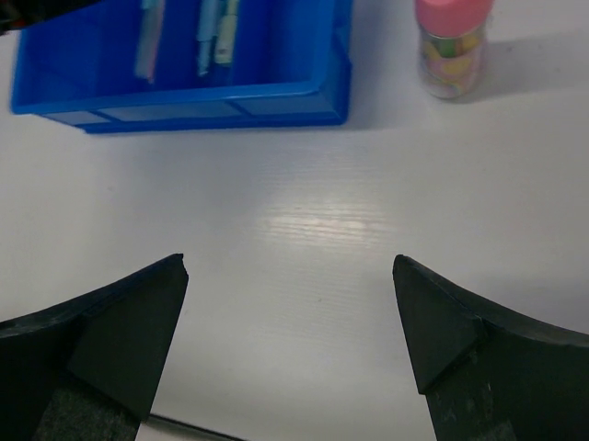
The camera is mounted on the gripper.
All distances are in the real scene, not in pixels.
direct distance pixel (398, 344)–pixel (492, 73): 8.9in
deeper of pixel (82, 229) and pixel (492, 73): Pixel (82, 229)
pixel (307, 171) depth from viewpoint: 13.0in
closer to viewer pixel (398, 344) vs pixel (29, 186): Pixel (398, 344)
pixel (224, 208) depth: 14.2in
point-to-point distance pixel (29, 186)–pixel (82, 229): 4.7in
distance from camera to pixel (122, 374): 3.9in
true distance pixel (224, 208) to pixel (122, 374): 10.6in
